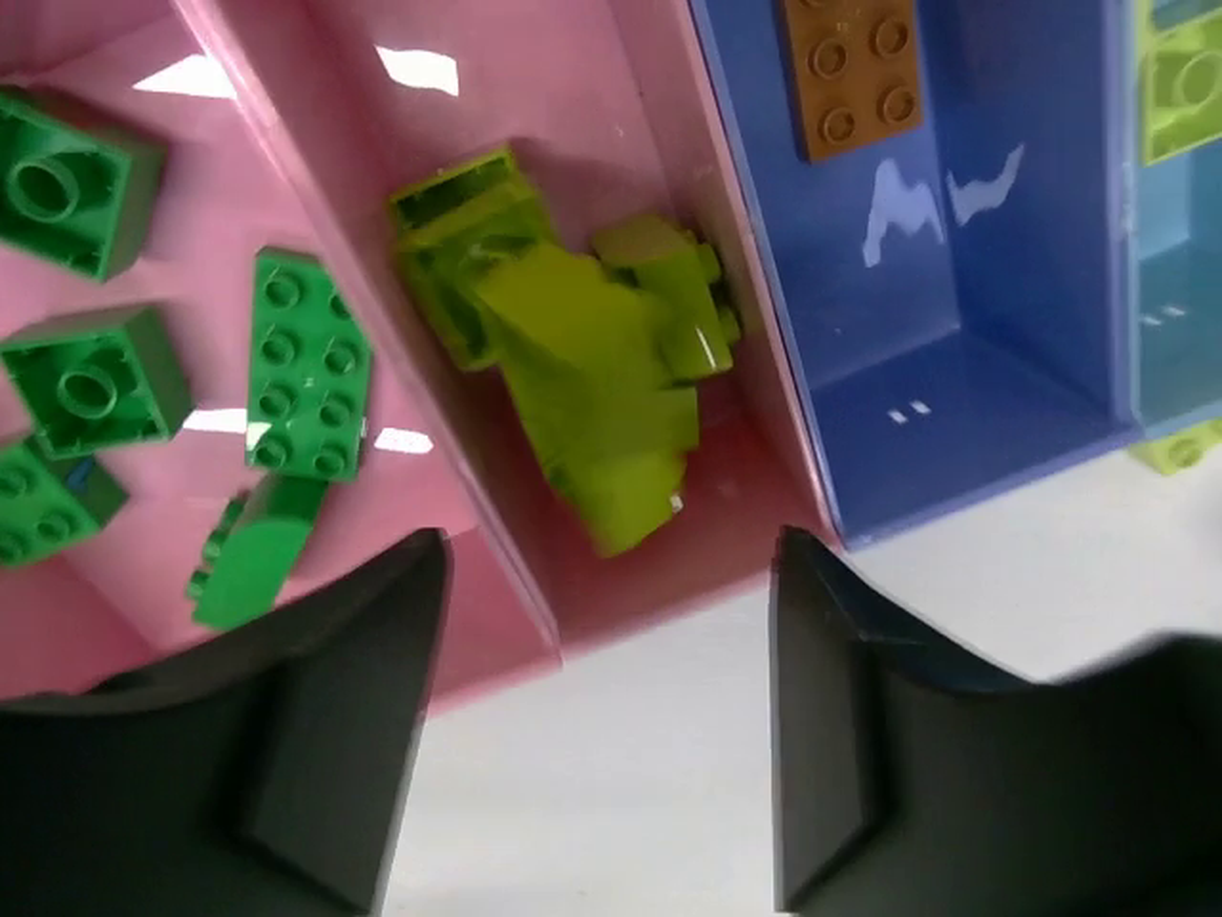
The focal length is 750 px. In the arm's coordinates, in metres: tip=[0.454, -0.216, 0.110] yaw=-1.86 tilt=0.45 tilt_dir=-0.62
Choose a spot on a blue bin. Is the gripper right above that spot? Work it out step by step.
Blue bin: pixel (948, 258)
Where the gripper would land: (566, 484)
Error right in the image ≈ 0.121 m
Error up in the image ≈ 0.038 m
Image right, in the arm's axes = (cos(yaw), sin(yaw)) = (cos(-1.86), sin(-1.86)) = (-0.285, -0.958)
Image up, in the arm's axes = (-sin(yaw), cos(yaw)) = (0.958, -0.285)
Move = error right · image right + error up · image up = 0.121 · (-0.285, -0.958) + 0.038 · (0.958, -0.285) = (0.002, -0.127) m
New position = tip + move = (0.454, -0.216) + (0.002, -0.127) = (0.456, -0.343) m
Length of the move = √(0.002² + (-0.127)²) = 0.127 m
Lined up (within 0.02 m)? 0.127 ≥ 0.02, so no
